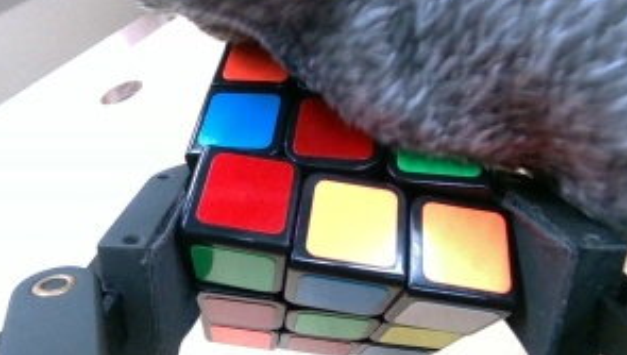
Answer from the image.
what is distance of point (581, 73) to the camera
8.0 cm.

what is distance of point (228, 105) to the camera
9.4 cm.

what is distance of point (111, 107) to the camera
45.6 cm.

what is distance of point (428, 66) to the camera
9.0 cm.

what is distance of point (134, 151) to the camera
37.9 cm.

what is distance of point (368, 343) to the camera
10.5 cm.

